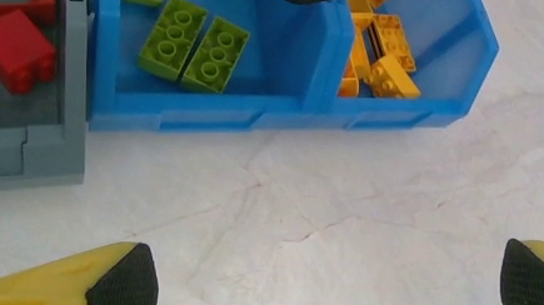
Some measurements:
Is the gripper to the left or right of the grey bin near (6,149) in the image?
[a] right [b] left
[a] right
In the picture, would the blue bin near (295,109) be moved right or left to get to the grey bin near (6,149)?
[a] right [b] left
[b] left
